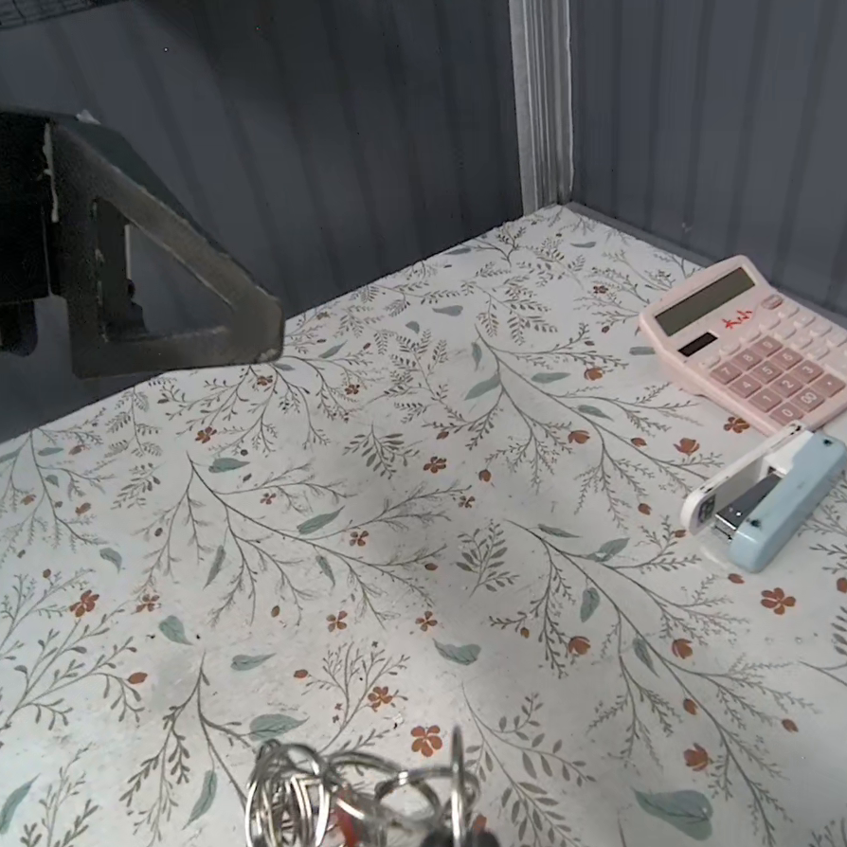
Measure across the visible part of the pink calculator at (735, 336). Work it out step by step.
Actual size ≈ 14.8 cm
Opposite edges: (669, 291), (842, 409)
Apparent size = √((842 − 669)² + (409 − 291)²) = 209 px
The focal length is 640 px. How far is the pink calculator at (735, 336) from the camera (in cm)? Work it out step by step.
Distance = focal length × actual size ÷ apparent size = 640 × 14.8 ÷ 209 = 45.3 cm
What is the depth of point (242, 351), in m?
0.172
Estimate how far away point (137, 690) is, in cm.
36.8
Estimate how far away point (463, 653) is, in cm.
35.3
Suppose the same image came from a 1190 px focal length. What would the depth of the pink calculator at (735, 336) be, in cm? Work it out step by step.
Distance = focal length × actual size ÷ apparent size = 1190 × 14.8 ÷ 209 = 84.3 cm
